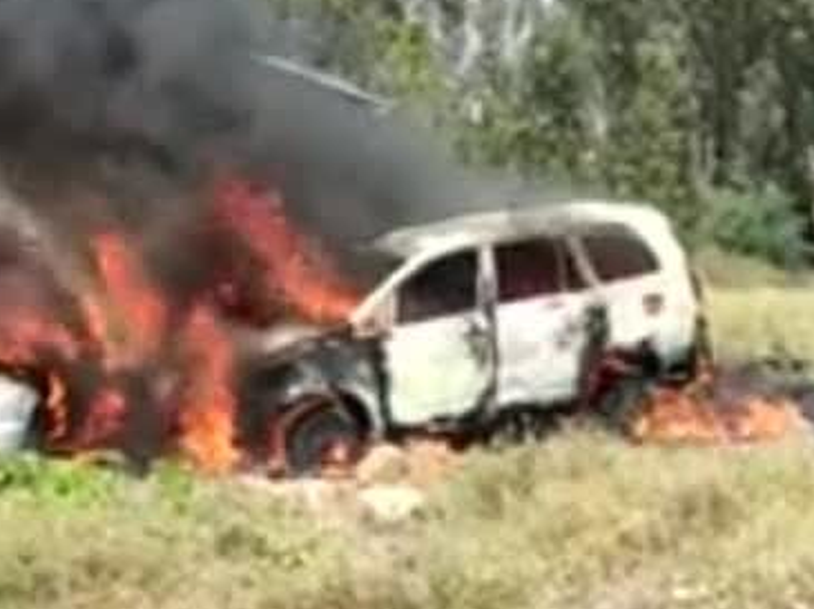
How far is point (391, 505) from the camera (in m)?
15.453
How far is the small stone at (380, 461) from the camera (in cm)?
1783.6
